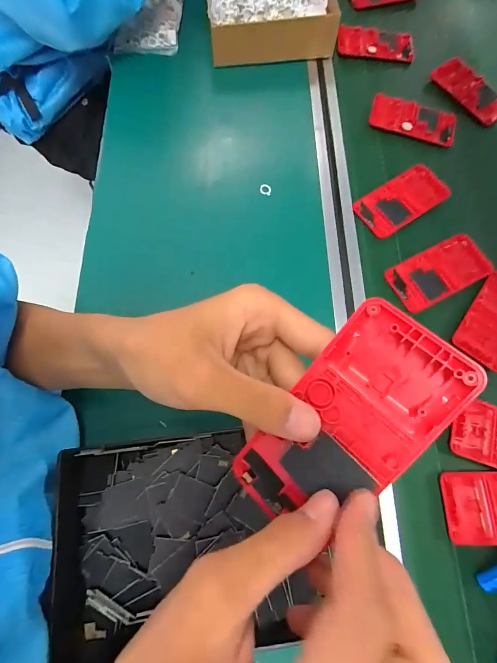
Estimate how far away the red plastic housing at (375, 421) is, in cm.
16.0
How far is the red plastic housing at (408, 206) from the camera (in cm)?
43.1
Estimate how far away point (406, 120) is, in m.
0.474
